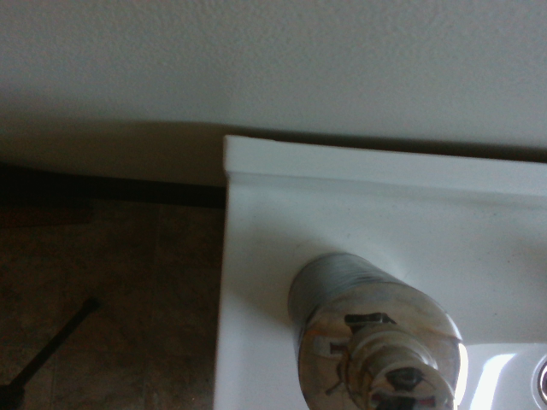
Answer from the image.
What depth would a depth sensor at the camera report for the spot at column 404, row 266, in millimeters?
around 328 mm
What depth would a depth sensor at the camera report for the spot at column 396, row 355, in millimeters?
around 173 mm
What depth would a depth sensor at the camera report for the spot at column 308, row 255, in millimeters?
around 324 mm
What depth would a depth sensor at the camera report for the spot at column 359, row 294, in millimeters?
around 209 mm
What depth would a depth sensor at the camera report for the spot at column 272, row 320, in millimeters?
around 323 mm
